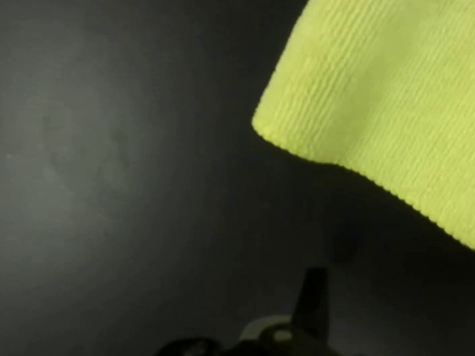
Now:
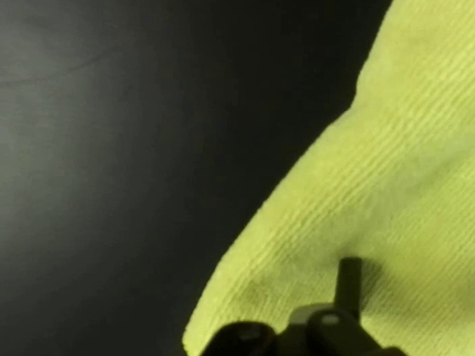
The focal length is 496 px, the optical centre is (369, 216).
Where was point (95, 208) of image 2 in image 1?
[170, 0]
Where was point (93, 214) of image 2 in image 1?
[168, 8]
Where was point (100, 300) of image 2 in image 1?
[176, 98]
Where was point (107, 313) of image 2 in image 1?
[183, 111]
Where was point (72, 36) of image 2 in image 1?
out of view
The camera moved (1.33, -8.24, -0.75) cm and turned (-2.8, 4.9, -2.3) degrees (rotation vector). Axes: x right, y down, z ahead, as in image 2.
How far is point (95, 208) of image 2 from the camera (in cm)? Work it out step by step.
In image 1: (170, 0)
Lens distortion: small
Corrected for the turn = (170, 0) rotated by (2.8, -4.9, 2.3) degrees = (123, -48)
Shift in y = -48 - 208 = -256 px
Pixels from centre = -48 - 216 = -264 px
Depth = (focal length * move down - pixels from centre * move ahead) / shift = (496 * (-8.24) - (-264) * (-0.75)) / (-256) = (-4087.04 - 198) / (-256) = -4285.04 / (-256) = 16.7 cm
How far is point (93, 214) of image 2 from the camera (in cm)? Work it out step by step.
In image 1: (168, 8)
Lens distortion: small
Corrected for the turn = (168, 8) rotated by (2.8, -4.9, 2.3) degrees = (121, -39)
Shift in y = -39 - 214 = -253 px
Pixels from centre = -39 - 216 = -255 px
Depth = (focal length * move down - pixels from centre * move ahead) / shift = (496 * (-8.24) - (-255) * (-0.75)) / (-253) = (-4087.04 - 191.25) / (-253) = -4278.29 / (-253) = 16.9 cm
